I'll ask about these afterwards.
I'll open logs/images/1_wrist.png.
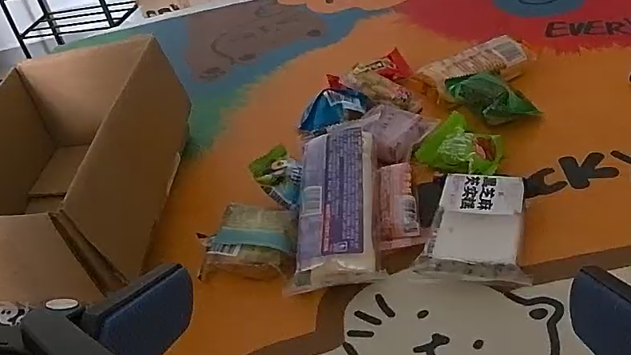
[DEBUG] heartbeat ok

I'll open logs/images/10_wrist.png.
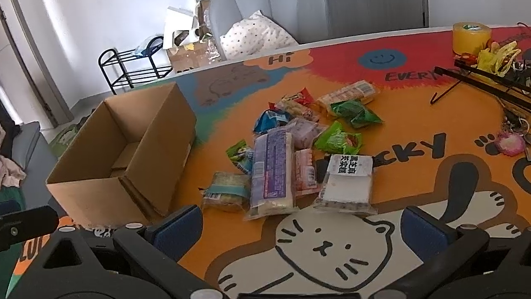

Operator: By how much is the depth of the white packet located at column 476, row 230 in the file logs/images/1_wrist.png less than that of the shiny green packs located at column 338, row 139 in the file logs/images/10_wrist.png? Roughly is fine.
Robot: 5cm
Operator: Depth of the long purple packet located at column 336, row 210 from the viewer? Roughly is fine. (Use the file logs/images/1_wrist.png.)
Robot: about 36cm
